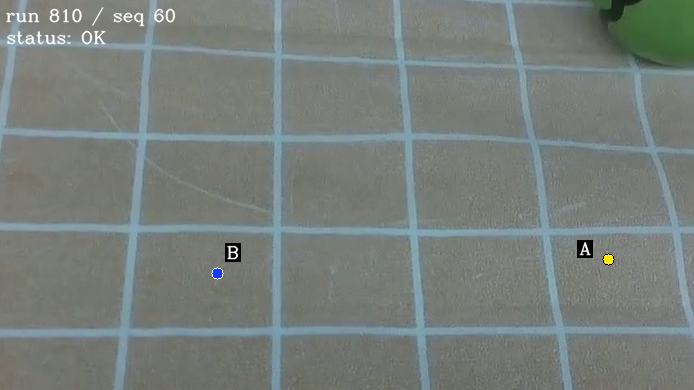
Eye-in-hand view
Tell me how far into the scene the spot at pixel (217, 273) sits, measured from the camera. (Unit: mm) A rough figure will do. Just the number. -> 348
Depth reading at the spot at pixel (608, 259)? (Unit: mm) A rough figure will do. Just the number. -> 361
